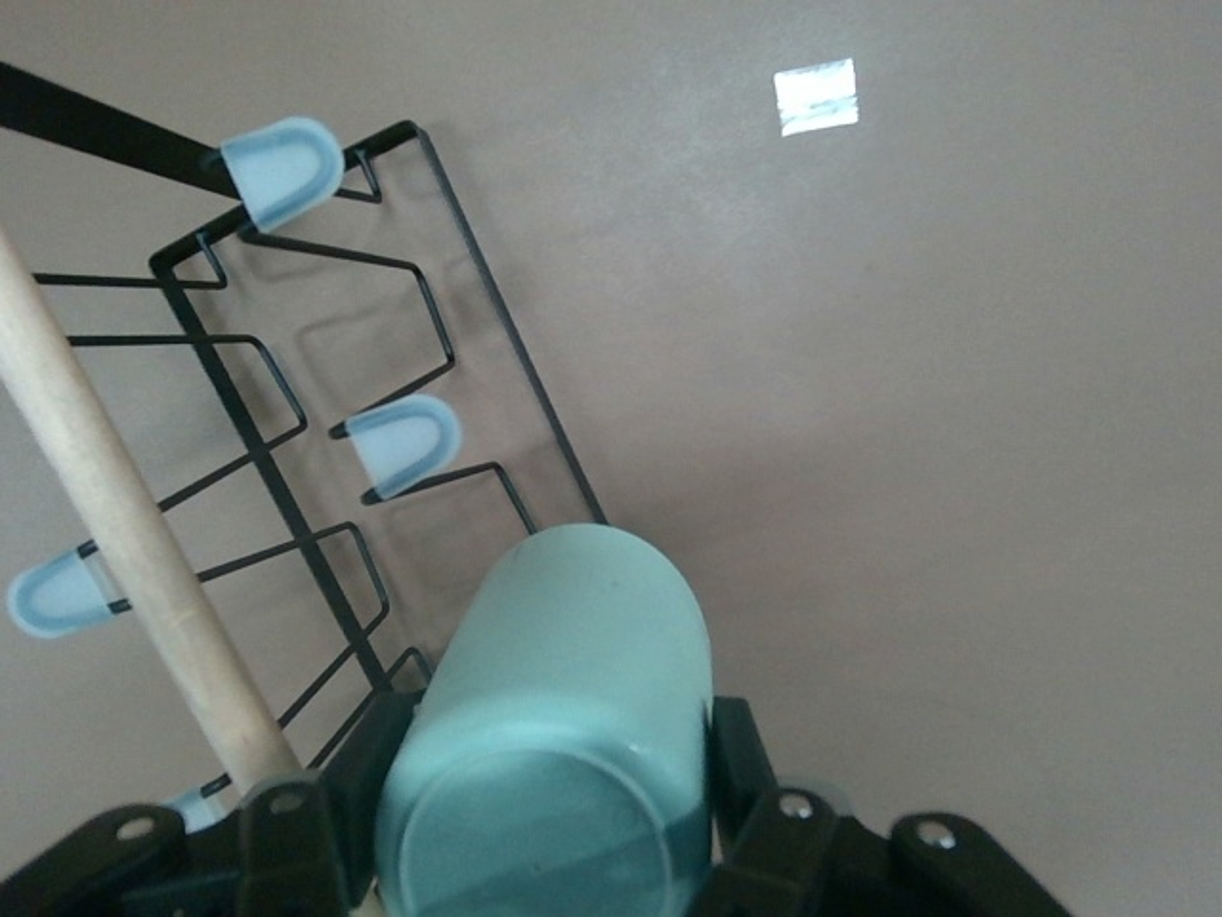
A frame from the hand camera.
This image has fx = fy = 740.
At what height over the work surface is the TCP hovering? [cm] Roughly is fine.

I'd estimate 17 cm.

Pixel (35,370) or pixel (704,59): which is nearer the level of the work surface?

It's pixel (704,59).

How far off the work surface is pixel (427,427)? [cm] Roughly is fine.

It's 15 cm up.

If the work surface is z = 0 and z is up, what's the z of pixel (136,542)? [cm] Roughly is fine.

It's 19 cm up.

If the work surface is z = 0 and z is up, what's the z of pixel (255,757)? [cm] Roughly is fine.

It's 19 cm up.

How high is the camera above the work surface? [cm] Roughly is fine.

It's 32 cm up.

